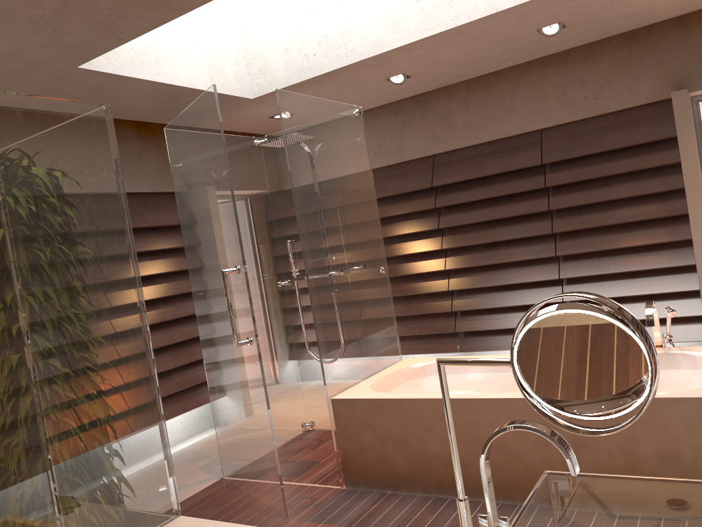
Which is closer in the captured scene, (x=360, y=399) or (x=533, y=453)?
(x=533, y=453)

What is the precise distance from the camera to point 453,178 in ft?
17.6

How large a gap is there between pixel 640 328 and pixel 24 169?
1418 mm

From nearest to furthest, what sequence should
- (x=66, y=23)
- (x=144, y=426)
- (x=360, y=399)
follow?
1. (x=144, y=426)
2. (x=66, y=23)
3. (x=360, y=399)

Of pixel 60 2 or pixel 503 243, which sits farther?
pixel 503 243

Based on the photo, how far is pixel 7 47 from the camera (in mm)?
2895

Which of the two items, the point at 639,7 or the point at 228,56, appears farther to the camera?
the point at 228,56

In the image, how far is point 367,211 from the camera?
12.9 ft

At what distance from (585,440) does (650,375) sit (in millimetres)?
2074

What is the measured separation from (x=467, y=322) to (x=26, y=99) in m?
4.45

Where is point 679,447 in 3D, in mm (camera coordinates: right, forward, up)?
(1315, 2432, -736)

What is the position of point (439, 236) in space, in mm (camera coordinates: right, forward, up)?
(803, 5542, 247)

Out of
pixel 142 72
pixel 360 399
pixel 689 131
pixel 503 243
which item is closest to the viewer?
pixel 360 399

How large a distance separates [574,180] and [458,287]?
1341 millimetres

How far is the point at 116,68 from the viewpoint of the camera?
11.6 ft

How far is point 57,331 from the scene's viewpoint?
4.97 feet

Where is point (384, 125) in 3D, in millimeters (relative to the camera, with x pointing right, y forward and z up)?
(319, 5722, 1294)

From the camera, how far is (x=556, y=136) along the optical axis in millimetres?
4956

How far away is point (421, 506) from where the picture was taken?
2943 millimetres

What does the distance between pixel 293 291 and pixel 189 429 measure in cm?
164

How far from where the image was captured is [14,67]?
10.4ft

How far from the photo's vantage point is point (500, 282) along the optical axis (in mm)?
5233

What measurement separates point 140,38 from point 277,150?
1.17 meters
